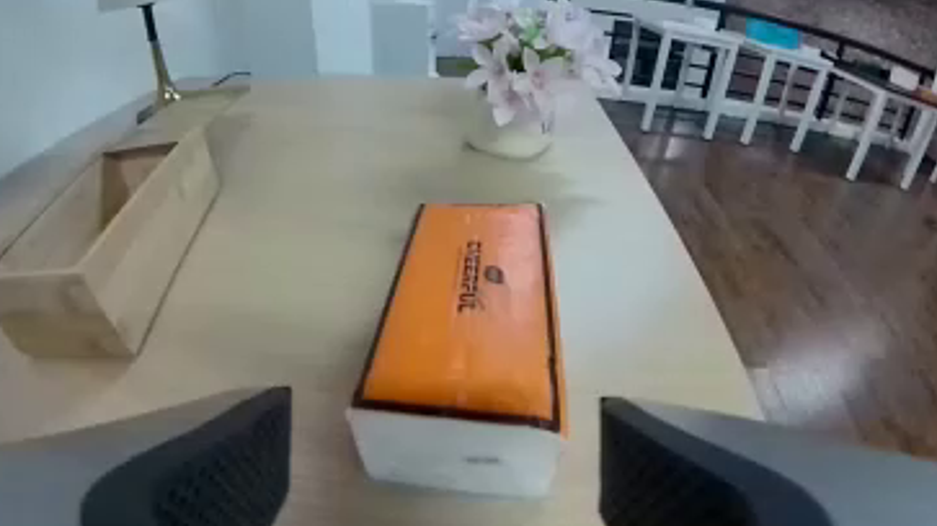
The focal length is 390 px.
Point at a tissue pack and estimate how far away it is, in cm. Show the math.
Pixel: (463, 336)
Edges: (370, 350), (556, 350)
Size in the image = 556 − 370 = 186 px
Actual size ≈ 7.8 cm
Distance from the camera = focal length × actual size ÷ size in the image = 390 × 7.8 ÷ 186 = 16.4 cm
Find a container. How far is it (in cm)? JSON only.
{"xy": [99, 243], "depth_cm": 19.2}
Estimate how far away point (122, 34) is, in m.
0.660
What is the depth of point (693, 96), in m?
2.801
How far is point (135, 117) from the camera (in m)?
0.626
